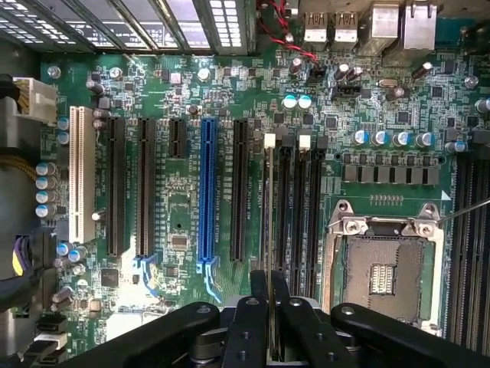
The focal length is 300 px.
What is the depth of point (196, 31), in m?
0.170
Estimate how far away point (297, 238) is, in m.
0.196
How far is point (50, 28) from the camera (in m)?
0.165
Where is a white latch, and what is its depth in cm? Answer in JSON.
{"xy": [269, 141], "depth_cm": 17.9}
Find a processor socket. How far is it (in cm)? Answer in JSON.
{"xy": [382, 267], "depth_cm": 19.6}
